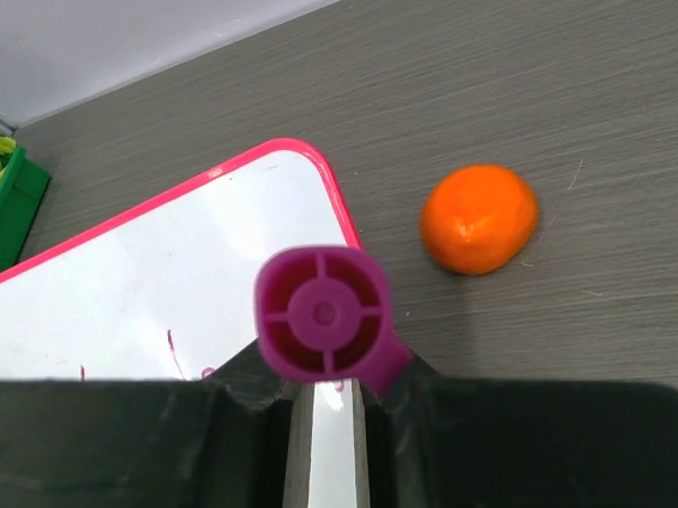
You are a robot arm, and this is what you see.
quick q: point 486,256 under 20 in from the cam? yes
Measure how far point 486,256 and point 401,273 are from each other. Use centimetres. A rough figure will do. 8 cm
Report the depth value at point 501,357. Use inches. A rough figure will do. 13 in
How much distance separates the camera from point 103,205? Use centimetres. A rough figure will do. 61 cm
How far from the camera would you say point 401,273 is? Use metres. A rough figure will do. 0.38 m
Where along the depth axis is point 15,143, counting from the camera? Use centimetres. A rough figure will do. 65 cm
